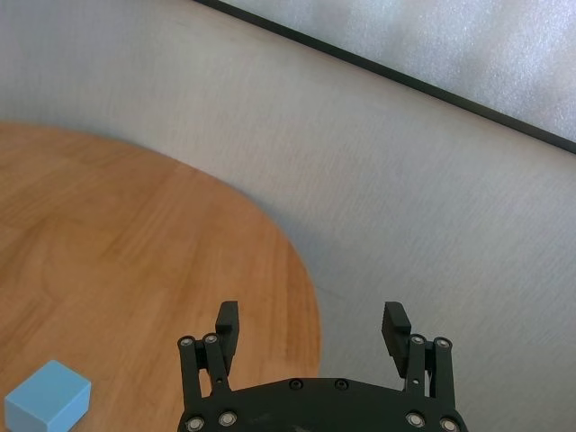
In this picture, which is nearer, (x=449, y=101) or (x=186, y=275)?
(x=186, y=275)

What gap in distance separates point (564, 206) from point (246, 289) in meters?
0.435

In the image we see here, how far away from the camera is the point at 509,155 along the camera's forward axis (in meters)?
0.465

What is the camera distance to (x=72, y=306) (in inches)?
11.55

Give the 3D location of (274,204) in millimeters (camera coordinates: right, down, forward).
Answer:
(-23, -22, 587)

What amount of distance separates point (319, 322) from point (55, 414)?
0.243 meters

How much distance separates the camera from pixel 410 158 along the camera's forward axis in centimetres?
50.1

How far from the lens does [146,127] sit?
592 millimetres

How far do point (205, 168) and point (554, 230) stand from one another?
1.732 ft

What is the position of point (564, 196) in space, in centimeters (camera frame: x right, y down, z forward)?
(36.8, -2.8, 46.7)

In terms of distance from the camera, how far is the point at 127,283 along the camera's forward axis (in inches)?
13.20

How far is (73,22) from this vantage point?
21.73 inches

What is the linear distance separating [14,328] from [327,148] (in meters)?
0.416

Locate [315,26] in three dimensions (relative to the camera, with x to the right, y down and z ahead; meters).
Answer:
(0.035, -0.243, 0.447)

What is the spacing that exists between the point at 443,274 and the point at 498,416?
1.024ft

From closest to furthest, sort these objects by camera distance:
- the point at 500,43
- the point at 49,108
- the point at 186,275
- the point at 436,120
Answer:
the point at 186,275 < the point at 500,43 < the point at 436,120 < the point at 49,108

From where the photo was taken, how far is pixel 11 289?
0.287 meters

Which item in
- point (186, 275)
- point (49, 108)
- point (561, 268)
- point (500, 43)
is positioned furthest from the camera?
point (49, 108)

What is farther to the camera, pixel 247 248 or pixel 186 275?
pixel 247 248

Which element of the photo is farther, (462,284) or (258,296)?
(462,284)

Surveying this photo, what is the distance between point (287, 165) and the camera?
1.817 ft

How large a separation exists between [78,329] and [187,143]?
1.222 feet

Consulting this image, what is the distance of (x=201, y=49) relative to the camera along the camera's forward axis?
1.701 feet
